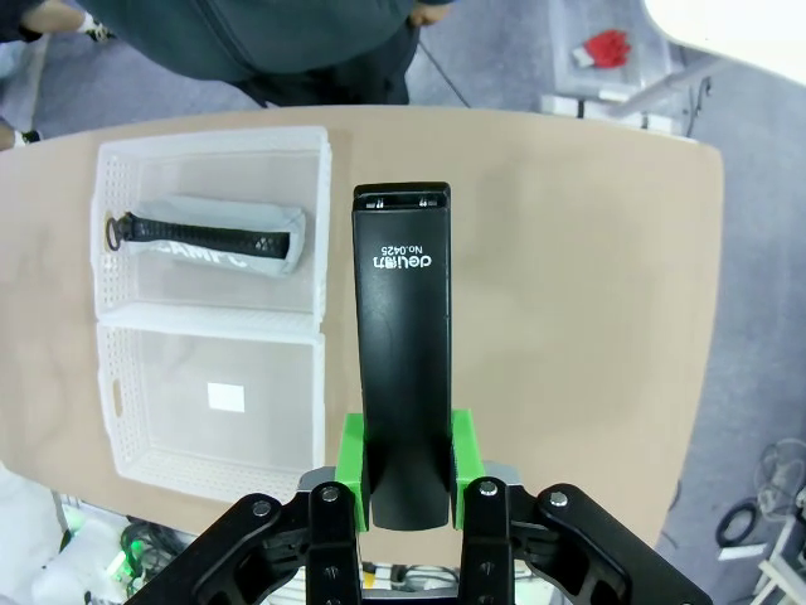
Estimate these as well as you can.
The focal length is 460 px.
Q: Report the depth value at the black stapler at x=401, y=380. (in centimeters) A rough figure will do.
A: Looks like 12 cm.
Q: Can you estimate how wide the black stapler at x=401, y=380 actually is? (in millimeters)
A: Something like 24 mm.
